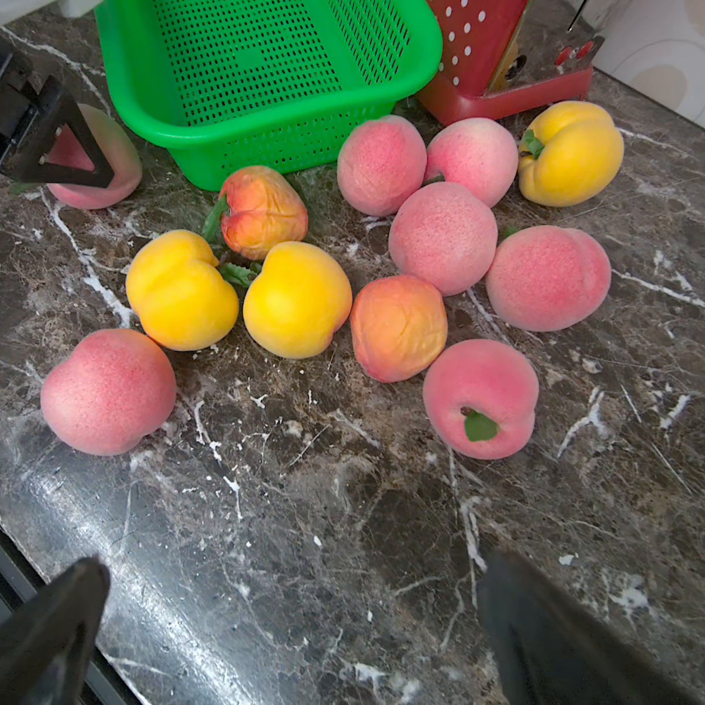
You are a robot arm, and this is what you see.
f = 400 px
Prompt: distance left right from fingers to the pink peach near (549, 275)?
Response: The left/right displacement of the pink peach near (549, 275) relative to the tool tip is 17.7 cm right.

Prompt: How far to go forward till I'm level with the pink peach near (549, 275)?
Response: Moving straight along its axis, the tool tip reaches the level of the pink peach near (549, 275) after 21.4 cm.

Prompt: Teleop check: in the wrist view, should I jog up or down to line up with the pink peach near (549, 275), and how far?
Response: For the arm to point straight at the pink peach near (549, 275), its up/down shift in the gripper's own frame is 0.6 cm up.

